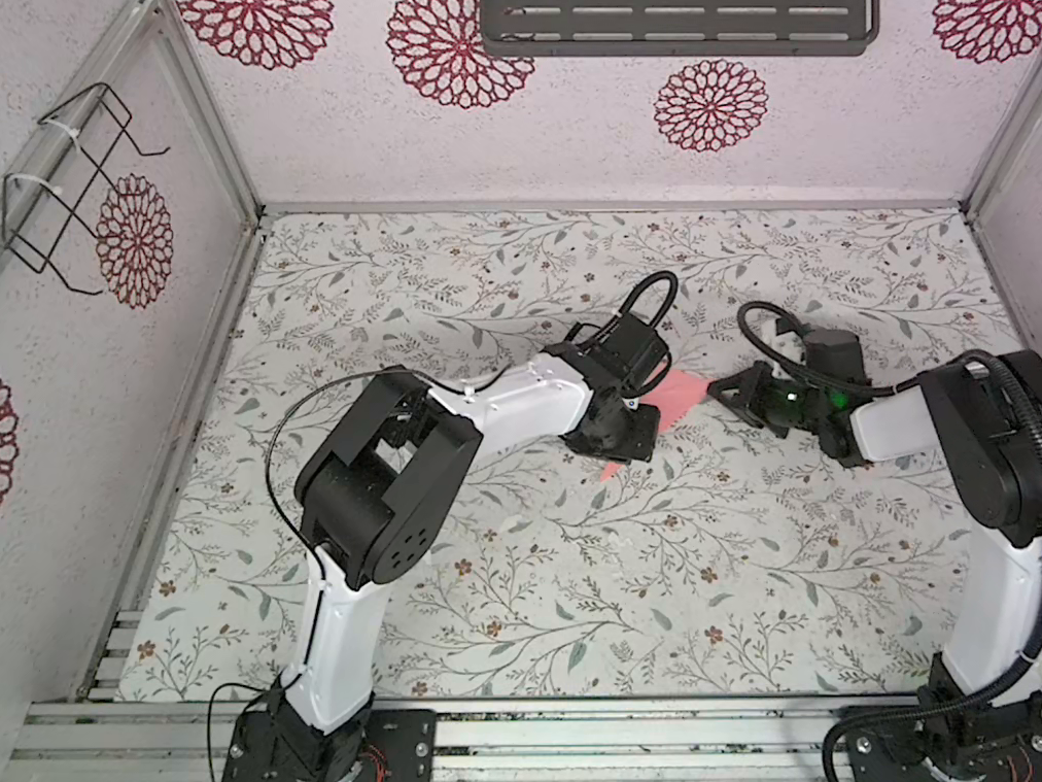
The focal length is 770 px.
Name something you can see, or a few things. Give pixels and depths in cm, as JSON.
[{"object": "aluminium front rail", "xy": [99, 753], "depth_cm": 76.6}]
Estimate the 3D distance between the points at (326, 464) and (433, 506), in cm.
8.5
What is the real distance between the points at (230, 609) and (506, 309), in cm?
50.3
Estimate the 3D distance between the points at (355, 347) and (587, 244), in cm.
37.7
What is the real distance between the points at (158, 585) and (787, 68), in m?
1.04
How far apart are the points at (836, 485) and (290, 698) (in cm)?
64.1
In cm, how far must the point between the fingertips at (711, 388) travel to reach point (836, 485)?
19.4
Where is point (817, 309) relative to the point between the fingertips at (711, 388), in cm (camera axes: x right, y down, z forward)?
16.9, -10.2, 9.4
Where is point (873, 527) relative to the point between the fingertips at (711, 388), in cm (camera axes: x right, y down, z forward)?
17.2, 14.7, -11.6
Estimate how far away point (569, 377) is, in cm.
69.1
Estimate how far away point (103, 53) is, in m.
0.89
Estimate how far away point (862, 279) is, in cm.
115.3
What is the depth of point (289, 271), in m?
1.16
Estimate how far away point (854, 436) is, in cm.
77.9
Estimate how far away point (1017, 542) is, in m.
0.55
